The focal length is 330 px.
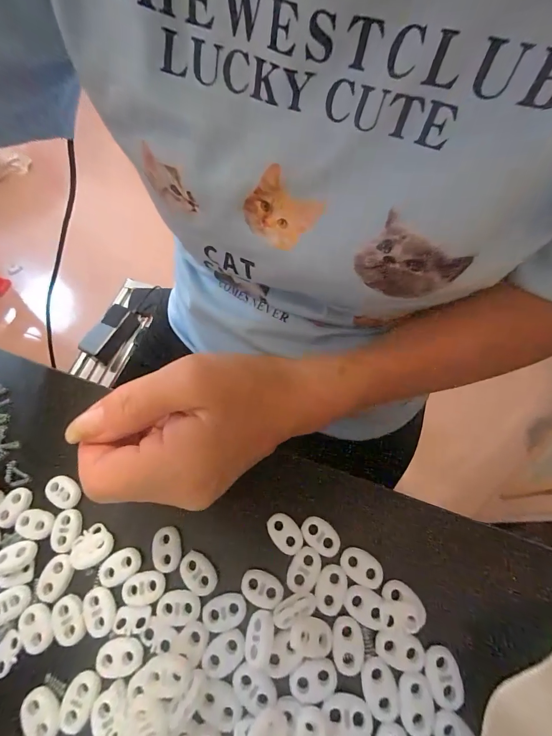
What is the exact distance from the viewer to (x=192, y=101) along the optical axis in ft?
0.58

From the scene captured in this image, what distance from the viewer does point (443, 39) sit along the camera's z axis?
133mm

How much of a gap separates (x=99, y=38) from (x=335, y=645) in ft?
1.07

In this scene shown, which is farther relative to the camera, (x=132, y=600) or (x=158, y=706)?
(x=132, y=600)

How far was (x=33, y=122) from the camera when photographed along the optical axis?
226 mm

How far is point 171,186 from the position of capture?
0.21 m

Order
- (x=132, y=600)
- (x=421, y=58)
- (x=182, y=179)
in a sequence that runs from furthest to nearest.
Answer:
(x=182, y=179), (x=132, y=600), (x=421, y=58)

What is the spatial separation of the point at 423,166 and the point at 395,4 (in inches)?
2.40

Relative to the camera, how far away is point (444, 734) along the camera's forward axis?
0.14 metres

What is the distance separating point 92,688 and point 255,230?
0.858 feet

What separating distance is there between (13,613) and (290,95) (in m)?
0.31

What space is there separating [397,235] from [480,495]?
0.96 metres

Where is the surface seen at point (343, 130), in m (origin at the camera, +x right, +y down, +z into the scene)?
(0.034, -0.120, 0.167)

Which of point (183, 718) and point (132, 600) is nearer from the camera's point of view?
point (183, 718)

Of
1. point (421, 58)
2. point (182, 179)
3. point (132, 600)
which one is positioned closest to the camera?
point (421, 58)

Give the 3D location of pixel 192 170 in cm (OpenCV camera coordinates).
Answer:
(-5.0, -11.8, 19.7)

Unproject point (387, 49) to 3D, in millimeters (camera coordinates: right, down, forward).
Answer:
(49, -139, 144)

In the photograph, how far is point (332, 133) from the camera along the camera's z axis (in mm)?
170

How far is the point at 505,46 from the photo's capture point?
127mm

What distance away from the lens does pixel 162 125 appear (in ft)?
0.61

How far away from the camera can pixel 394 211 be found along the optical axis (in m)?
0.17

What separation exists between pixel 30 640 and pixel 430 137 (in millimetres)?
317
